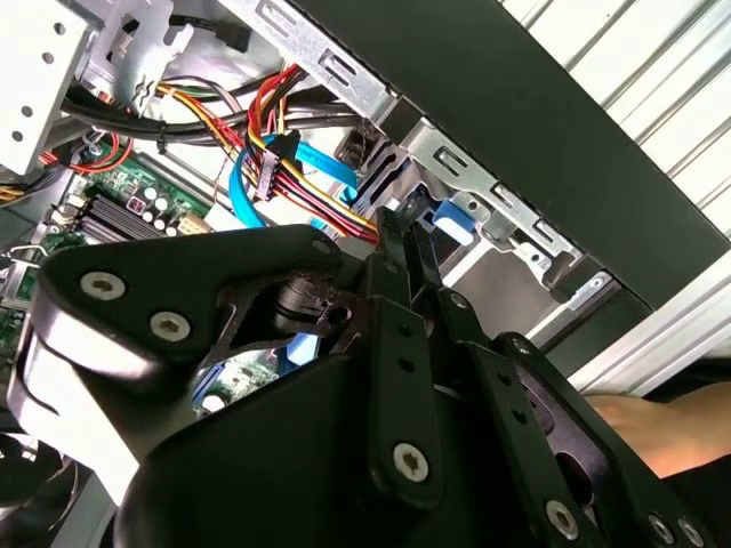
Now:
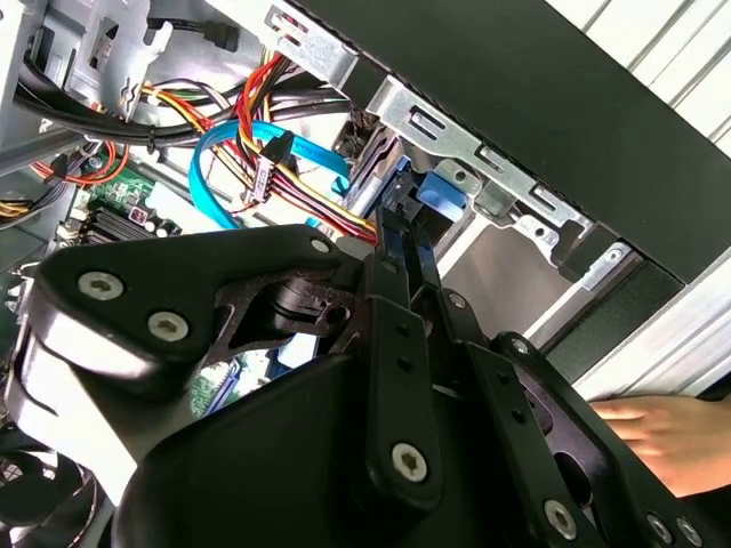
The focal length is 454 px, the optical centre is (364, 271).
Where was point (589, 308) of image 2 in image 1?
[573, 325]
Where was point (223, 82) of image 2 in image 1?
[231, 81]
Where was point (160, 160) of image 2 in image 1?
[161, 152]
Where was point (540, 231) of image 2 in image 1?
[536, 257]
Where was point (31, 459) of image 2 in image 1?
[10, 441]
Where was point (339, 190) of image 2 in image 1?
[346, 199]
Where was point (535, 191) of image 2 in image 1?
[537, 225]
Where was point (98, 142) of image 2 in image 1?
[103, 132]
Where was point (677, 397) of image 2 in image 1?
[627, 398]
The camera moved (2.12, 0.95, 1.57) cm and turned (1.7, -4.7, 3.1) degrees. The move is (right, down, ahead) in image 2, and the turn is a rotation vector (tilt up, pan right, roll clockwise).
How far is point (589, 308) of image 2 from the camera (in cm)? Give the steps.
Same point in image 1: (573, 325)
Lens distortion: small
With the camera's turn undone = (573, 325) rotated by (-1.7, 4.7, -3.1) degrees = (624, 328)
Shift in x = 624 - 589 = 35 px
Pixels from centre = 624 - 364 = 260 px
Depth = (focal length * move right - pixels from centre * move ahead) / shift = (454 * 2.12 - 260 * 1.57) / 35 = (962.48 - 408.2) / 35 = 554.28 / 35 = 15.8 cm
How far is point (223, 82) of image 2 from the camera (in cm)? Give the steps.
Same point in image 1: (231, 81)
Lens distortion: small
With the camera's turn undone = (231, 81) rotated by (-1.7, 4.7, -3.1) degrees = (263, 107)
Shift in x = 263 - 223 = 40 px
Pixels from centre = 263 - 364 = -101 px
Depth = (focal length * move right - pixels from centre * move ahead) / shift = (454 * 2.12 - (-101) * 1.57) / 40 = (962.48 - (-158.57)) / 40 = 1121.05 / 40 = 28.0 cm
